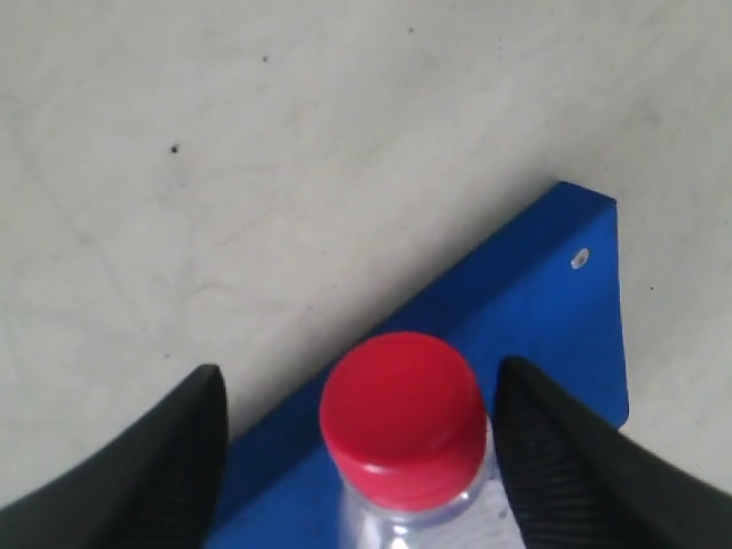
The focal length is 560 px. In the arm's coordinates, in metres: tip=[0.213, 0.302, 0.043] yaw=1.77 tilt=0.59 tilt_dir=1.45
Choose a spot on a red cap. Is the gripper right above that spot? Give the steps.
Red cap: at (400, 418)
Spot straight below the gripper: (371, 408)
Offset right in the image: about -0.003 m
Offset up in the image: about 0.012 m
Image right, in the arm's axes = (cos(yaw), sin(yaw)) = (cos(1.77), sin(1.77)) = (-0.198, 0.980)
Image up, in the arm's axes = (-sin(yaw), cos(yaw)) = (-0.980, -0.198)
Move = offset right * image right + offset up * image up = -0.003 * (-0.198, 0.980) + 0.012 * (-0.980, -0.198) = (-0.011, -0.005) m
Target = tip + move = (0.213, 0.302) + (-0.011, -0.005) = (0.202, 0.297) m
Length of the move = sqrt((-0.011)^2 + (-0.005)^2) = 0.012 m
Lined up (within 0.02 m)? 0.012 < 0.02, so yes
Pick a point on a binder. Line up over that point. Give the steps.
Binder: at (549, 297)
Spot straight below the gripper: (371, 408)
Offset right in the image: about 0.086 m
Offset up in the image: about -0.016 m (measured in the arm's xy plane; from this camera angle, the point appears above the landing spot)
Image right, in the arm's axes = (cos(yaw), sin(yaw)) = (cos(1.77), sin(1.77)) = (-0.198, 0.980)
Image up, in the arm's axes = (-sin(yaw), cos(yaw)) = (-0.980, -0.198)
Move = offset right * image right + offset up * image up = 0.086 * (-0.198, 0.980) + (-0.016) * (-0.980, -0.198) = (-0.001, 0.087) m
Target = tip + move = (0.213, 0.302) + (-0.001, 0.087) = (0.212, 0.389) m
Length of the move = sqrt((-0.001)^2 + 0.087^2) = 0.087 m
Lined up before moving (within 0.02 m)? 0.087 >= 0.02, so no
